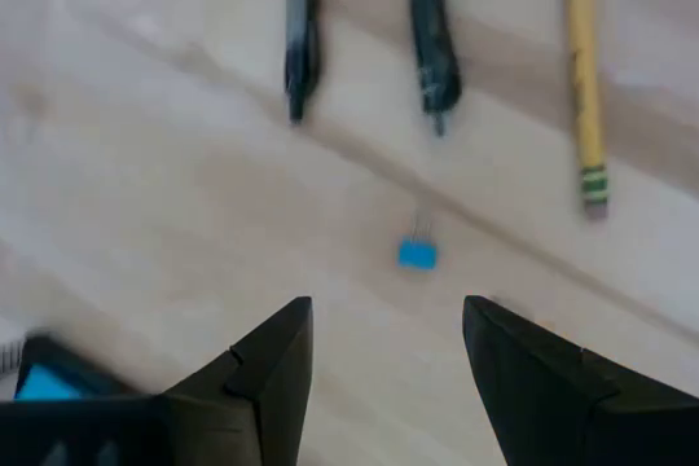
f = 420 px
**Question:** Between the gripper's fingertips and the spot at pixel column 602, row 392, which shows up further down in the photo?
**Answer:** The spot at pixel column 602, row 392.

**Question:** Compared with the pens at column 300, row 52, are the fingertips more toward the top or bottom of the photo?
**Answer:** Bottom.

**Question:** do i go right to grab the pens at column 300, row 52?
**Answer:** No.

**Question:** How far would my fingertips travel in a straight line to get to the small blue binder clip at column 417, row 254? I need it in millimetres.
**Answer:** 67 mm.

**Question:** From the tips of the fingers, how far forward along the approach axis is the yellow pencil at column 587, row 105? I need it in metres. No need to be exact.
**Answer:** 0.06 m.

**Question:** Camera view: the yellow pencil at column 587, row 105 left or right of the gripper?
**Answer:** Right.

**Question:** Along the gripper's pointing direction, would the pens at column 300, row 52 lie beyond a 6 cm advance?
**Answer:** Yes.

